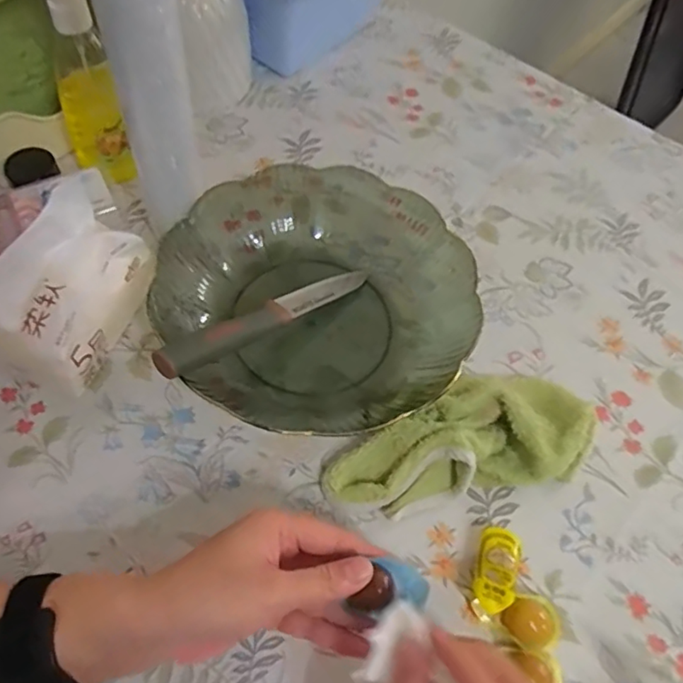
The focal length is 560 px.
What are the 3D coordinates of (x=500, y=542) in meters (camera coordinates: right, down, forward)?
(0.104, 0.134, 0.376)

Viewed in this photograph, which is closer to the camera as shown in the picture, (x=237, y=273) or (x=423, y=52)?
(x=237, y=273)

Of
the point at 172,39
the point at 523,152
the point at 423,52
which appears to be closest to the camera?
the point at 172,39

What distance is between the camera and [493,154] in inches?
23.79

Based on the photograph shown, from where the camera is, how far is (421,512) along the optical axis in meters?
0.39

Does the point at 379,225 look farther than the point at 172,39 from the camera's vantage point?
Yes

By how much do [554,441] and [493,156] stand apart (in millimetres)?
318

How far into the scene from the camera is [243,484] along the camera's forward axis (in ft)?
1.29

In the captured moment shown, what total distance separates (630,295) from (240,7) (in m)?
0.45

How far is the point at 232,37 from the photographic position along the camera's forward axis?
1.851 feet

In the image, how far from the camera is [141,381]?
42.7cm

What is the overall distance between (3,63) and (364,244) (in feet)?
1.12

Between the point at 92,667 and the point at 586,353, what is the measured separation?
1.392ft

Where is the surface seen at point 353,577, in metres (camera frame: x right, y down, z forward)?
(0.006, 0.128, 0.298)

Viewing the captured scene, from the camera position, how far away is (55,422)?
40.1 cm

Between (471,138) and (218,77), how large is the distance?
263 mm

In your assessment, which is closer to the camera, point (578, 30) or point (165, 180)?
point (165, 180)

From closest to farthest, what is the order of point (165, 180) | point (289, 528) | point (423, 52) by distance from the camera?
point (289, 528), point (165, 180), point (423, 52)

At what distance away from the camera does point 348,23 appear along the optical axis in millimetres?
661

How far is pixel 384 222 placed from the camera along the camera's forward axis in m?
0.51

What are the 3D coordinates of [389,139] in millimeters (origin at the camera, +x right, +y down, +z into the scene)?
(47, -203, 602)

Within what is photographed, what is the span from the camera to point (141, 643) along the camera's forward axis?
261 millimetres

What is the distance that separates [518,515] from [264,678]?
0.20 meters
